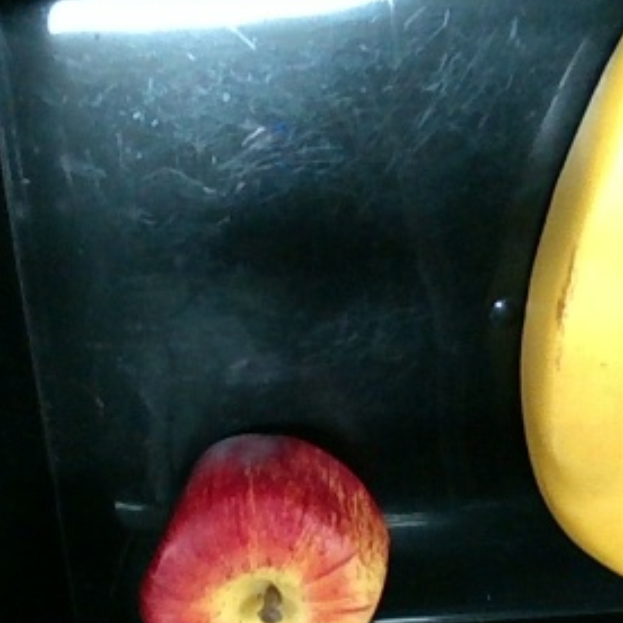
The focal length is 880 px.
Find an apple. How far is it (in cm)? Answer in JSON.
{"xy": [262, 581], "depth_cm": 23.6}
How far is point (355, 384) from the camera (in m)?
0.28
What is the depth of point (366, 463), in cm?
29.1
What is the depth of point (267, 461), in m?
0.25
